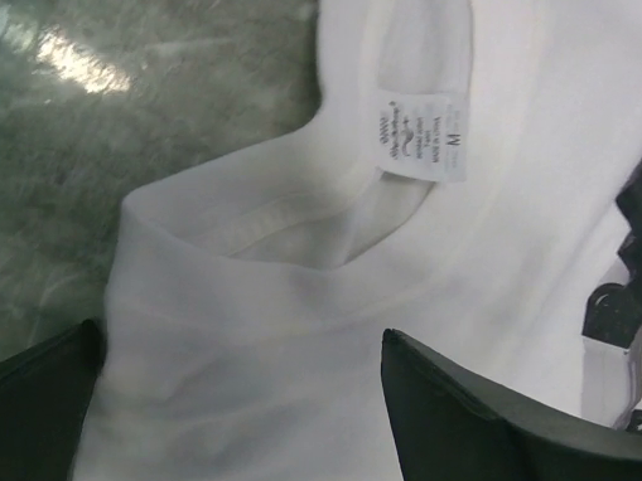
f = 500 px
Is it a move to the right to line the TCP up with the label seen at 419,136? yep
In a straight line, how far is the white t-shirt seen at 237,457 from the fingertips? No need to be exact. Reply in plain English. Straight-line range from the fingertips to the white t-shirt seen at 237,457: 6 cm.
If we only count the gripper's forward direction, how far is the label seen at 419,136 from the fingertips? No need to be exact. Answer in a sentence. The axial distance from the jaws to the label seen at 419,136 is 6 cm.
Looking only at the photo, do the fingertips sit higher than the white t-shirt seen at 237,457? Yep.
